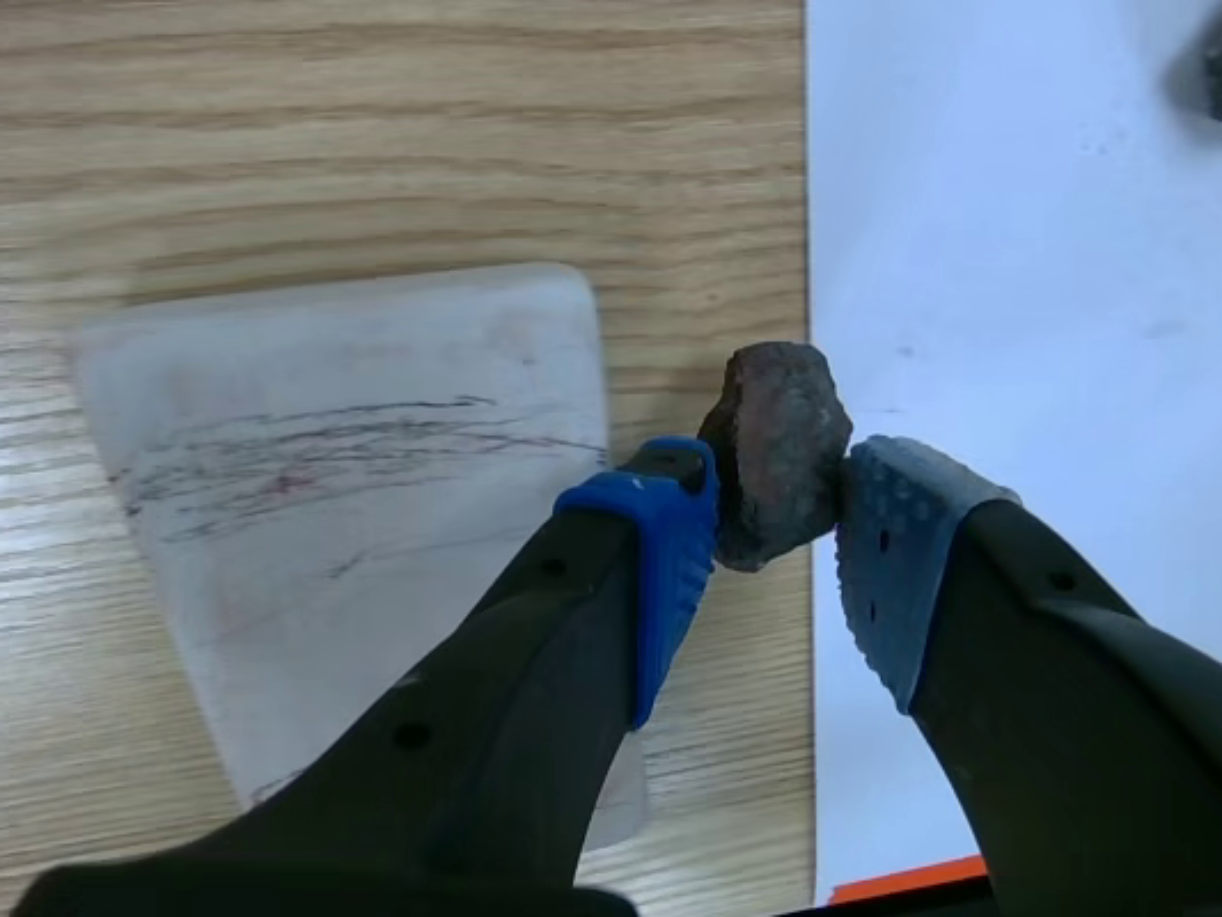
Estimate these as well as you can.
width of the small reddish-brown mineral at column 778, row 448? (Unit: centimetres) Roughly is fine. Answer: roughly 2 centimetres
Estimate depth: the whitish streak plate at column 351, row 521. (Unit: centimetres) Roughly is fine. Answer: roughly 12 centimetres
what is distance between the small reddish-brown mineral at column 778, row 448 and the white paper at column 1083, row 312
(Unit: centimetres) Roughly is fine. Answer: roughly 5 centimetres
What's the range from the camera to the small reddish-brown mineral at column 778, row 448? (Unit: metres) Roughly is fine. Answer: roughly 0.14 metres
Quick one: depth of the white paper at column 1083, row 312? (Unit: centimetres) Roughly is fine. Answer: roughly 13 centimetres
